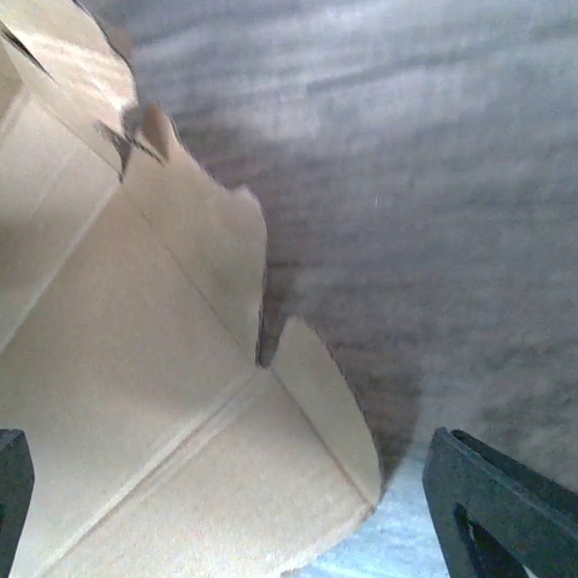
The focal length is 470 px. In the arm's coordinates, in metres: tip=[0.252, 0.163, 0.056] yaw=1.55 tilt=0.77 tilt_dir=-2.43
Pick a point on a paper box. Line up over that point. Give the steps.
Paper box: at (52, 279)
Where the gripper would land: (316, 424)
Gap right in the image ~ -0.112 m
Gap up in the image ~ 0.048 m
Image right, in the arm's axes = (cos(yaw), sin(yaw)) = (cos(1.55), sin(1.55)) = (0.021, 1.000)
Image up, in the arm's axes = (-sin(yaw), cos(yaw)) = (-1.000, 0.021)
Move = gap right * image right + gap up * image up = -0.112 * (0.021, 1.000) + 0.048 * (-1.000, 0.021) = (-0.050, -0.111) m
New position = tip + move = (0.252, 0.163) + (-0.050, -0.111) = (0.202, 0.052) m
Distance to move = sqrt((-0.050)**2 + (-0.111)**2) = 0.122 m
Lined up to begin with (within 0.02 m)? 0.122 >= 0.02, so no
